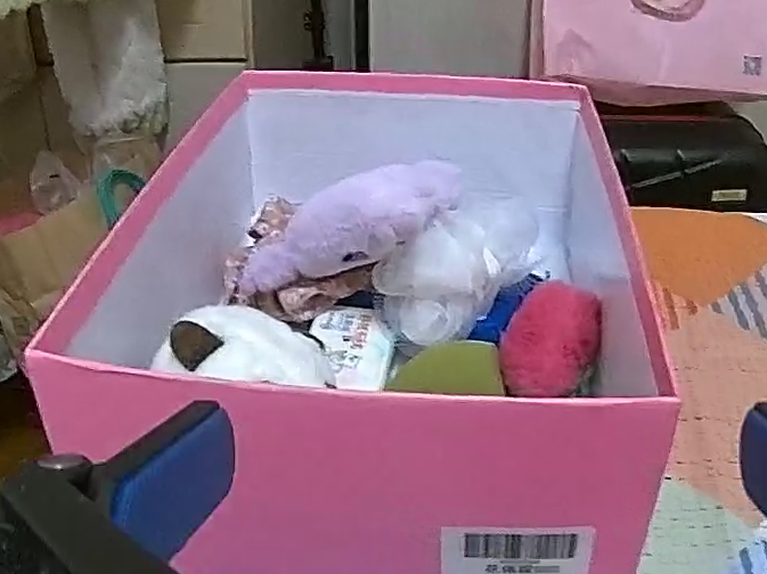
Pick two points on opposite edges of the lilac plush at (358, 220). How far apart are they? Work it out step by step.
Actual size ≈ 11.0 cm
Edge pixels: (251, 256), (460, 187)
Apparent size = √((460 − 251)² + (256 − 187)²) = 220 px
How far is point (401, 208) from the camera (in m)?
0.369
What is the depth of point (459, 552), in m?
0.268
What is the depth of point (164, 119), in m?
1.289
